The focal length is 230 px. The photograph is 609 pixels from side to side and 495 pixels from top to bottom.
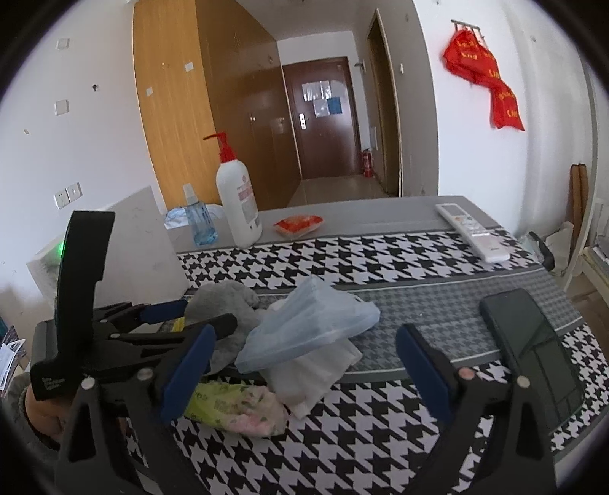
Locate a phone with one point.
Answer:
[532, 343]

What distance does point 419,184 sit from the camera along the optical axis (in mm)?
1436

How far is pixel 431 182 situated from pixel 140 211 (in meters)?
1.437

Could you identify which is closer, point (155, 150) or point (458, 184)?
point (458, 184)

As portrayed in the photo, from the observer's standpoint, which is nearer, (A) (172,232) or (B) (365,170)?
(A) (172,232)

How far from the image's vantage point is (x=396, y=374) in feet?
0.532

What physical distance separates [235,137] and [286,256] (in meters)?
1.496

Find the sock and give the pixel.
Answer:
(224,305)

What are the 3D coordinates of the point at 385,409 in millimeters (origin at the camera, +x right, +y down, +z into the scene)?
(60, 111, 139)

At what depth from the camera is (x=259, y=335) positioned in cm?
18.1

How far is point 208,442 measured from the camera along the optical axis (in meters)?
0.129

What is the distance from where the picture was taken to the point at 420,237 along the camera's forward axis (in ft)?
1.079

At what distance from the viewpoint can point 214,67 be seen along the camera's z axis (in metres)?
1.071

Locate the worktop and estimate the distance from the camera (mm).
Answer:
[380,259], 300 mm

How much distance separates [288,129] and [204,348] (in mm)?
3571

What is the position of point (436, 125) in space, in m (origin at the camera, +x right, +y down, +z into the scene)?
(0.697, -0.704, 0.940)

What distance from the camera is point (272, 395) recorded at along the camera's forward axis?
150mm

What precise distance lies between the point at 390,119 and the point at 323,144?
1.476 m

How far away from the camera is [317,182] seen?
3.517 m

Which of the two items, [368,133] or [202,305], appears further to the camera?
[368,133]
